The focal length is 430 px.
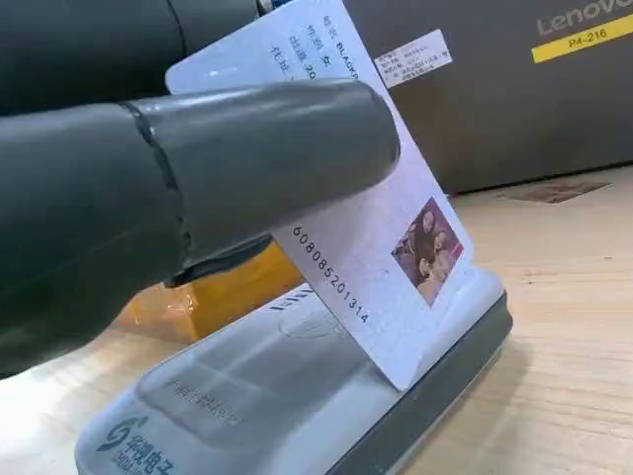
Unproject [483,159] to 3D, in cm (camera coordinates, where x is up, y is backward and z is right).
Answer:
(7.3, -38.7, 15.5)

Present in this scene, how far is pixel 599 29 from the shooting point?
0.957 ft

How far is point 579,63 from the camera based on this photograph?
309 mm

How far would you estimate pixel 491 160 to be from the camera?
1.261ft

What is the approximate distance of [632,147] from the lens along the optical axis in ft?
1.064

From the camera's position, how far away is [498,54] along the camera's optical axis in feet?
1.087

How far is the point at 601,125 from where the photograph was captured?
32.5 centimetres

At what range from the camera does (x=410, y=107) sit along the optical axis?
1.276 ft

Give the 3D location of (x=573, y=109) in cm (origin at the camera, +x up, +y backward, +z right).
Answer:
(10.4, -32.8, 20.7)

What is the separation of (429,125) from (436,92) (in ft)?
0.103

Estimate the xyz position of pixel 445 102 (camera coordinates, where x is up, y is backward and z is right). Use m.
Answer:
(0.120, -0.372, 0.115)

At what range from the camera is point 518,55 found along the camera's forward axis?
1.066 ft

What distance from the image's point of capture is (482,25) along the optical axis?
1.065ft

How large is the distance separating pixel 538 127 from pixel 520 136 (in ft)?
0.052
